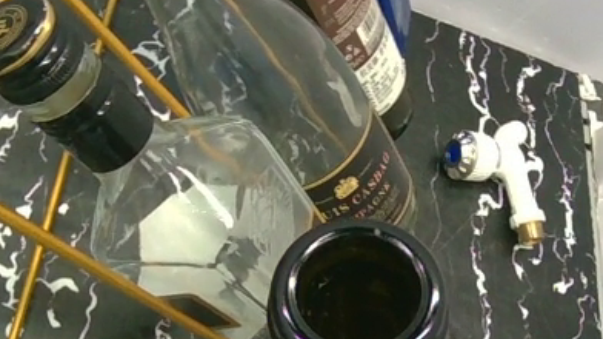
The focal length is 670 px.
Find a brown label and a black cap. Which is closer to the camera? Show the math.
Brown label: at (366, 190), depth ≈ 36.6 cm
Black cap: at (357, 301), depth ≈ 13.1 cm
Compare the depths: 13.1 < 36.6
Answer: black cap
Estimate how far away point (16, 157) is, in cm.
39.7
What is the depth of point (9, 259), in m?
0.374
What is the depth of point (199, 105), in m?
0.297
